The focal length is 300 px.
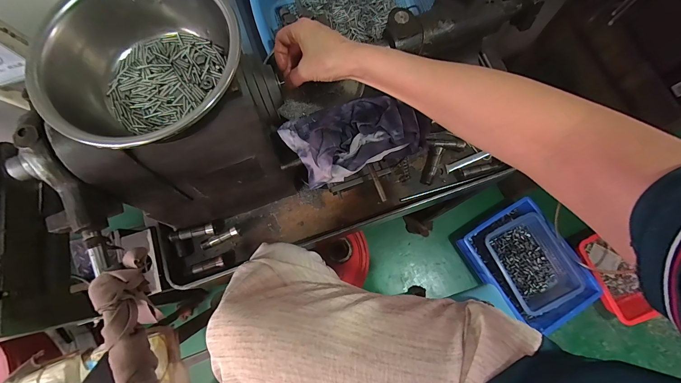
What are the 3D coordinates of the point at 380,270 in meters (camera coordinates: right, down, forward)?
(0.158, 0.310, 1.171)

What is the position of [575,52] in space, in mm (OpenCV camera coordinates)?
(574, -339, 729)

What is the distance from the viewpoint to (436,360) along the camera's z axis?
0.318 m

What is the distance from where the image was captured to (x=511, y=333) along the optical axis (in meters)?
0.335

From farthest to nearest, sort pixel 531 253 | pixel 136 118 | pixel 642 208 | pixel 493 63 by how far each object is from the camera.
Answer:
pixel 531 253 → pixel 493 63 → pixel 136 118 → pixel 642 208

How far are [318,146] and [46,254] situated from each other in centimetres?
67.8

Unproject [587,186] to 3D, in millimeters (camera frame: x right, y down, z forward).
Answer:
(167, -4, 202)

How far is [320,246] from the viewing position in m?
0.867

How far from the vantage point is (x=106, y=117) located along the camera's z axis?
288 millimetres

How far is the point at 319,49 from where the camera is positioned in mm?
321

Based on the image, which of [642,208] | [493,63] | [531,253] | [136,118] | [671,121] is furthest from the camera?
[531,253]

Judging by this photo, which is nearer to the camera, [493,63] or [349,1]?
[493,63]

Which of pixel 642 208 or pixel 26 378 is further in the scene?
pixel 26 378

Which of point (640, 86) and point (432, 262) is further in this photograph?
point (432, 262)

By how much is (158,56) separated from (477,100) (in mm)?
330

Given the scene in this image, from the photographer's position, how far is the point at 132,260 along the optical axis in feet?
1.049

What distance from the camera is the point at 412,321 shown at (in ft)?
1.089

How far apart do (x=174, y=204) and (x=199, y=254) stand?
142 mm

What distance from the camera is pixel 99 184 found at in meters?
0.344

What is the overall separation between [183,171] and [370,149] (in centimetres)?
24.5

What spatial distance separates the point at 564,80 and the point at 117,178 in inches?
39.91

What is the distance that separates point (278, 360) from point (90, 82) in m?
0.316

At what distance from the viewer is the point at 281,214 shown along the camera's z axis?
1.870ft
